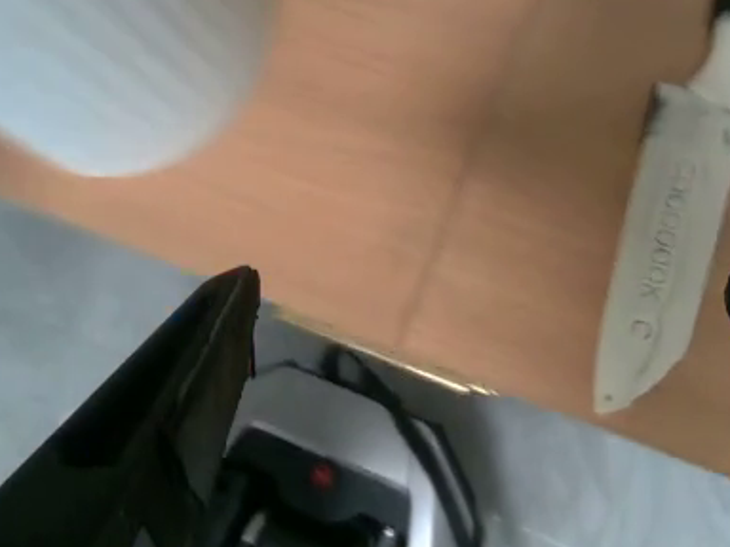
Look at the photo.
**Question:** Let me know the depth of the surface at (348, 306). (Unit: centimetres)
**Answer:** 34.9 centimetres.

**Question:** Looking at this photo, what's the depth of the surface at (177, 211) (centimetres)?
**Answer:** It's about 38.3 centimetres away.

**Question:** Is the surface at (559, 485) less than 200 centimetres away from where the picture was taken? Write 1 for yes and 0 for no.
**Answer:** 1

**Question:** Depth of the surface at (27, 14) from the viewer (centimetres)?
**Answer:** That's 23.5 centimetres.

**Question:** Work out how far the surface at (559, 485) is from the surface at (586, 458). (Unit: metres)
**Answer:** It's about 0.064 metres.

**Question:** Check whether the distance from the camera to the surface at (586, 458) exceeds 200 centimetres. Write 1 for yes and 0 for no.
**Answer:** 0

